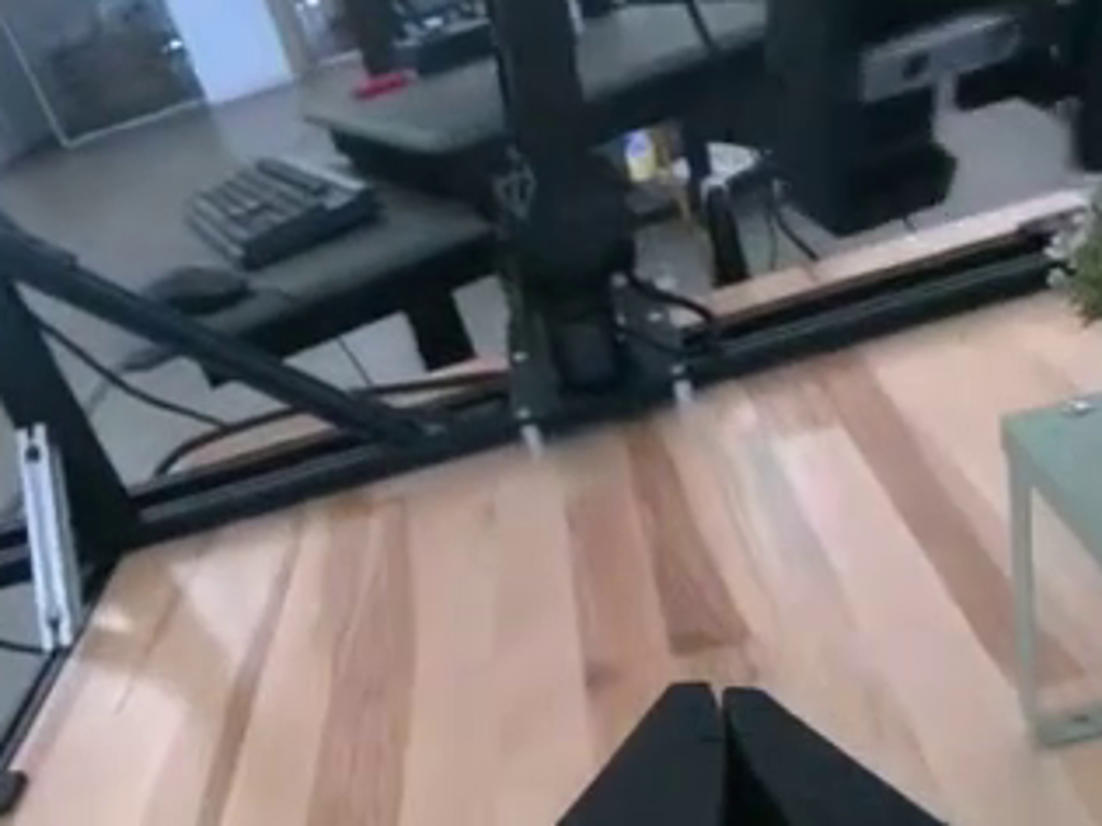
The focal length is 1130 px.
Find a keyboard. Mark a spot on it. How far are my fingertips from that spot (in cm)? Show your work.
Where the fingertips would meet: at (721, 733), depth ≈ 10.9 cm
Keyboard: at (287, 203), depth ≈ 112.2 cm
Forward = object depth - fingertip depth = 112.2 - 10.9 = 101.3 cm
Right of the fingertips ≈ -33.3 cm
Down from the fingertips ≈ -35.4 cm
Distance = √(forward² + right² + down²) = √(101.3² + (-33.3)² + (-35.4)²) = 112.4 cm
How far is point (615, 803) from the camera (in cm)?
7.8
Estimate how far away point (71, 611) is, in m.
0.698
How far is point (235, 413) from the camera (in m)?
0.869
